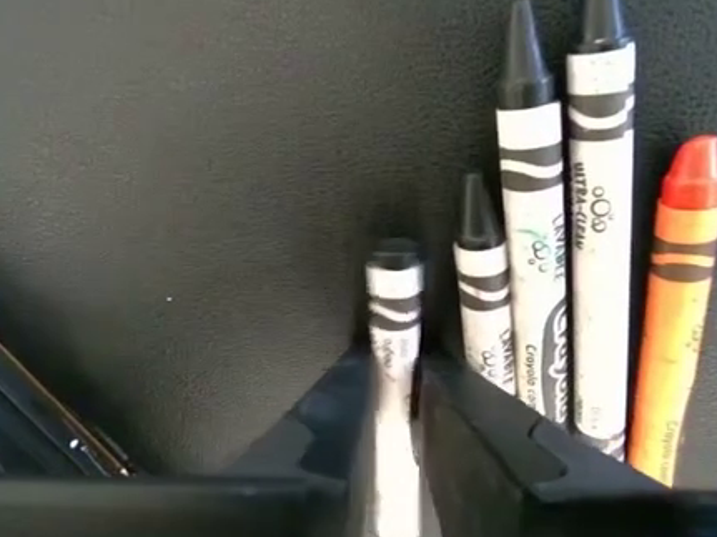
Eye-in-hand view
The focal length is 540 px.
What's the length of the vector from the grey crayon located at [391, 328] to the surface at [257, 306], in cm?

2.8 centimetres

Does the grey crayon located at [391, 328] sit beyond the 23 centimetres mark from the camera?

nope

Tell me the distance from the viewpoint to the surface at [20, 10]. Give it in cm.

8.4 centimetres

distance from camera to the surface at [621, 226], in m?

0.078 metres

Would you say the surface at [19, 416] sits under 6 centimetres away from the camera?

nope

